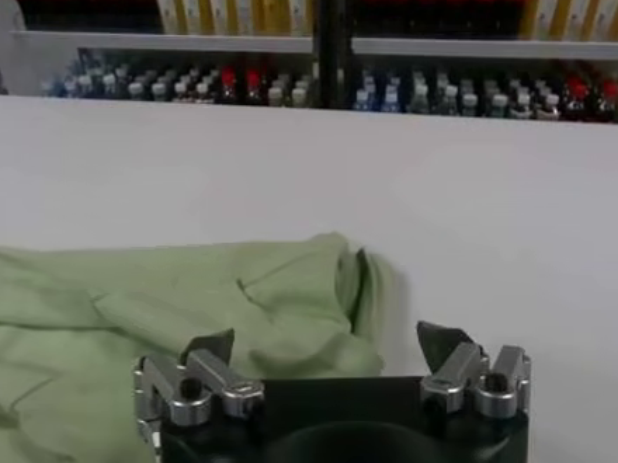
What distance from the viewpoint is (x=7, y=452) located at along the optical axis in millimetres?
261

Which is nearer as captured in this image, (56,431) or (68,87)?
(56,431)

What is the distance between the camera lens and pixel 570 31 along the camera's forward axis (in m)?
1.172

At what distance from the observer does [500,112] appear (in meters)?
1.287

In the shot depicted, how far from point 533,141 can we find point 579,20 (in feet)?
2.784

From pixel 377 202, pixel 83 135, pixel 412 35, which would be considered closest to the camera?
pixel 377 202

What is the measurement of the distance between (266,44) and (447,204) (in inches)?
38.82

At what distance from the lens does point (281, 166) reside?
1.662ft

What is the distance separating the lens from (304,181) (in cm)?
48.0

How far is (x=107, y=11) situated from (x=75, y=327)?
128.3 cm

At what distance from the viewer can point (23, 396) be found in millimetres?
283

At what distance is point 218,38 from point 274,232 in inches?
41.10

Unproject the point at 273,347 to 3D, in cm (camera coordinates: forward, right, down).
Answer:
(29.3, -2.2, 7.3)

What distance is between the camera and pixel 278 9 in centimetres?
125.7

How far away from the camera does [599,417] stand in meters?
0.269

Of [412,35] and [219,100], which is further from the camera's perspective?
[219,100]

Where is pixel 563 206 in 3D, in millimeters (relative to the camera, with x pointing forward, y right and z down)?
(439, 244, -24)
